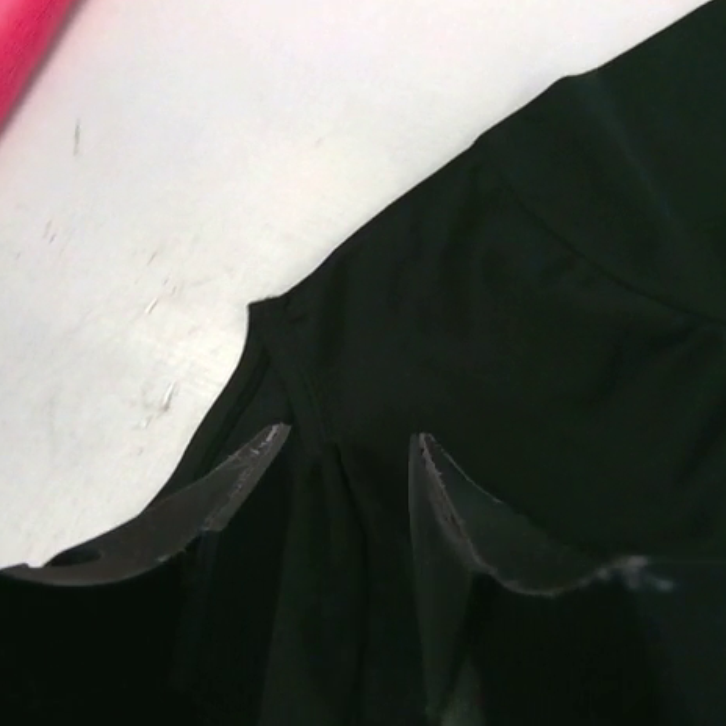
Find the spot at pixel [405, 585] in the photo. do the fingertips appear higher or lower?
higher

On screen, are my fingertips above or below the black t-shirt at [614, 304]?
below

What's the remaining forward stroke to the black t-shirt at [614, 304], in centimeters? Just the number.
10.3

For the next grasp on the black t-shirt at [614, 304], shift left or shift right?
right

